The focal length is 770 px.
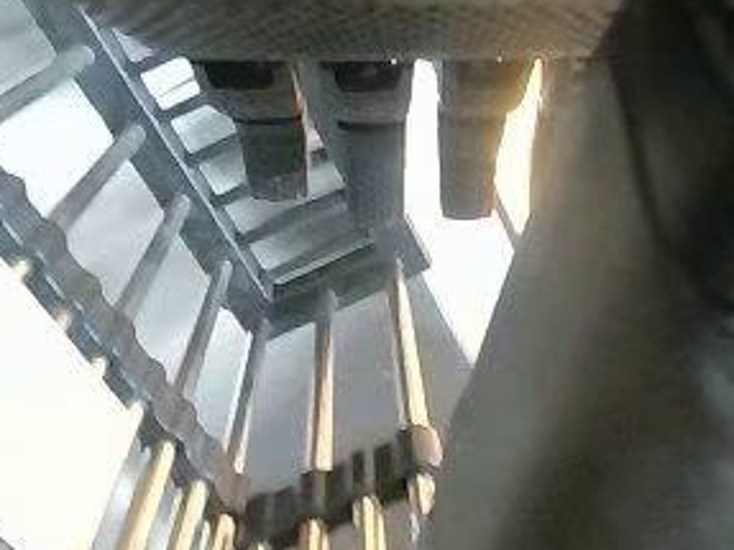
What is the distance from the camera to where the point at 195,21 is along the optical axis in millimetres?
81

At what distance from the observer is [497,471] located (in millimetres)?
63

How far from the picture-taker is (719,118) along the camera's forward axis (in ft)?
0.145

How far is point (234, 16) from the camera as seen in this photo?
0.079 meters

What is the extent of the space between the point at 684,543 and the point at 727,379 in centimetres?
1.5

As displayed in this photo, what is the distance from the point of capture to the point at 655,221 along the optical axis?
0.047 meters

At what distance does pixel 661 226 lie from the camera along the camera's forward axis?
1.84 inches

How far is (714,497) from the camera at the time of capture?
52 mm

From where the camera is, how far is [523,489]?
0.198 ft

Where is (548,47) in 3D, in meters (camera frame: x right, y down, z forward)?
(0.020, -0.025, 0.083)

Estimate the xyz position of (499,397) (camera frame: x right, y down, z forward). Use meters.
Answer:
(0.011, 0.010, 0.063)

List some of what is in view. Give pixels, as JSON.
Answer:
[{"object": "metal bar drying rack", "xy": [259, 533]}]
